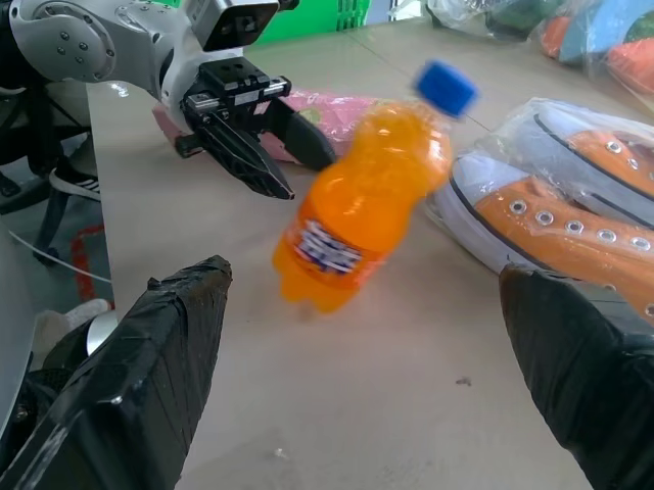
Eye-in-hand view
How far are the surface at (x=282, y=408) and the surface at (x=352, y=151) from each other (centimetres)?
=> 14.2 cm
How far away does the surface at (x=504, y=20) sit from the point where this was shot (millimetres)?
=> 634 mm
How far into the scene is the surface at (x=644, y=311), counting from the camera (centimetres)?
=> 21.6 cm
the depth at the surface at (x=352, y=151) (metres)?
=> 0.198 m
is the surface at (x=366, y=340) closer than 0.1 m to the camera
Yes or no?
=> no
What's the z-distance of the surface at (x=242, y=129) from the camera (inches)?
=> 11.0 in
